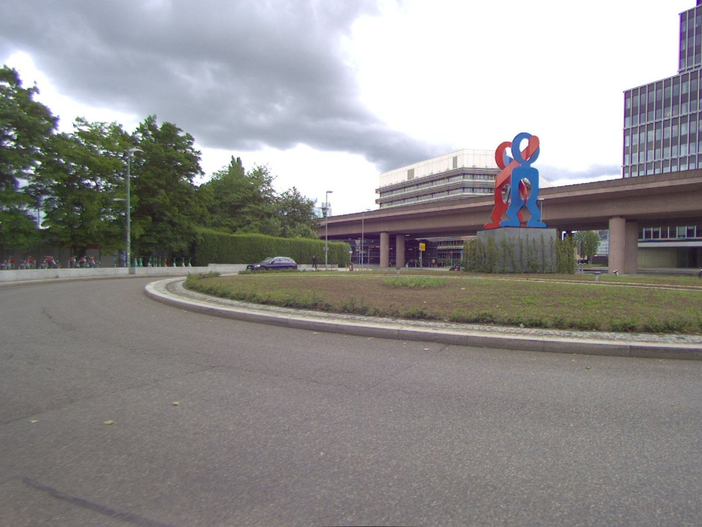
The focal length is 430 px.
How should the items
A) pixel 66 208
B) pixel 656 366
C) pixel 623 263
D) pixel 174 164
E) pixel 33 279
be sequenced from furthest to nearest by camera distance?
pixel 623 263, pixel 174 164, pixel 66 208, pixel 33 279, pixel 656 366

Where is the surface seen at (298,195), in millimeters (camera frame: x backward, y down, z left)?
(-71550, -10671, 8514)

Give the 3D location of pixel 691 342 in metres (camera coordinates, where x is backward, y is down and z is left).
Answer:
(-6.44, 1.17, -5.27)

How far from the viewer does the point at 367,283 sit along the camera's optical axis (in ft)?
46.6

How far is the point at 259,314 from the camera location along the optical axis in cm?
944

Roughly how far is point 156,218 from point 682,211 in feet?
216

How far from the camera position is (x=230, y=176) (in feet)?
213

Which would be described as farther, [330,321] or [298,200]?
[298,200]

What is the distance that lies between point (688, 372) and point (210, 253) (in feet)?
158

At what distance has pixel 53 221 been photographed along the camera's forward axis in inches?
1451

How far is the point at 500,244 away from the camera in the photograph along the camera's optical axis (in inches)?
855

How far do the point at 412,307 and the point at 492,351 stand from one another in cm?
274

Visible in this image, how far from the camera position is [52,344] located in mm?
7503

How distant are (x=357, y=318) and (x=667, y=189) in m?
60.0

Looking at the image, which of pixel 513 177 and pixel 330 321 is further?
pixel 513 177

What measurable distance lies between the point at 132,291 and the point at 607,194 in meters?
61.5

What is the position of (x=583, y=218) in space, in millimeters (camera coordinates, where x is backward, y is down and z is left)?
(-66941, -6914, -36972)

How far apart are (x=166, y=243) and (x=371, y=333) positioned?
1833 inches

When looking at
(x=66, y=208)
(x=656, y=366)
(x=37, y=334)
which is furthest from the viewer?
(x=66, y=208)

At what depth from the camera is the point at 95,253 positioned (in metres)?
45.4

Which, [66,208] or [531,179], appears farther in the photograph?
[66,208]

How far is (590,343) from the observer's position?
6.56m

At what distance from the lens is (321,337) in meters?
7.93
